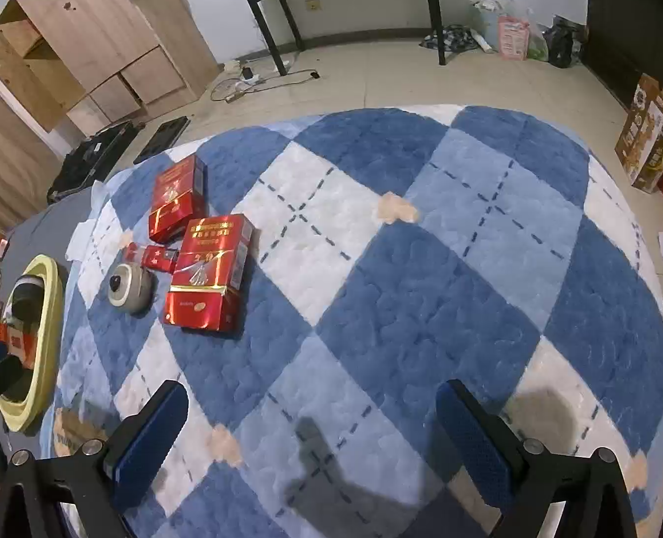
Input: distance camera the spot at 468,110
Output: In this image, the depth of the spot at 468,110 is roughly 24.4 cm.
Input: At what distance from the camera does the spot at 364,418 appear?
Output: In this image, the depth of the spot at 364,418 is roughly 16.4 cm.
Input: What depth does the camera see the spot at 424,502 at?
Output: The z-distance from the camera to the spot at 424,502 is 13.1 cm.
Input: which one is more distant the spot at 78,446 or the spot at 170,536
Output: Seen from the camera, of the spot at 78,446 and the spot at 170,536 the further one is the spot at 78,446.
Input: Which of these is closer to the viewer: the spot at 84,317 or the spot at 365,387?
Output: Comparing the spot at 84,317 with the spot at 365,387, the nearer to the camera is the spot at 365,387.
